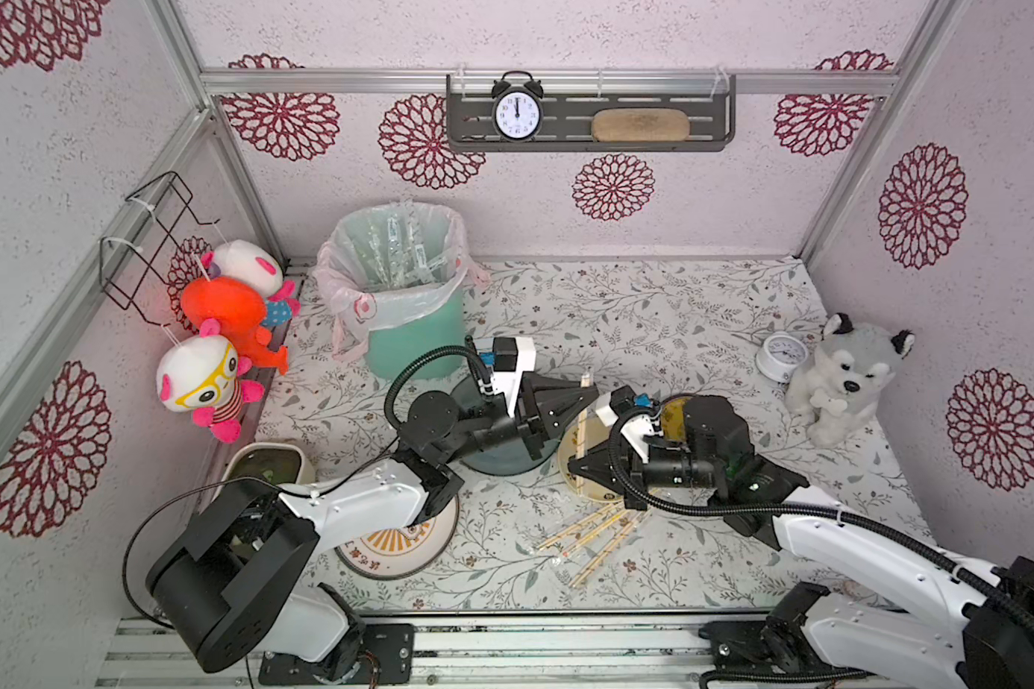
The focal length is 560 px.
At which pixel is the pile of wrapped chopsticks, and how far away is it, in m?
(592, 540), 0.856 m
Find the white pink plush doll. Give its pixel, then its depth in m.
(281, 297), 1.047 m
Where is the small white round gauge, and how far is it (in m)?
(780, 354), 1.031 m
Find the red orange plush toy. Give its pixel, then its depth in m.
(251, 337), 0.982 m
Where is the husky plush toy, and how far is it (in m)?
(839, 388), 0.856 m
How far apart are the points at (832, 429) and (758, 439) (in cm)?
11.8
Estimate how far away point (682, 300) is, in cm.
117.2
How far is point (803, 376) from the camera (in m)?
0.962
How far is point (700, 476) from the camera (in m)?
0.664
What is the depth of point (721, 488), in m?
0.636
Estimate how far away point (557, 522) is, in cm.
87.5
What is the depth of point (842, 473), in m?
0.927
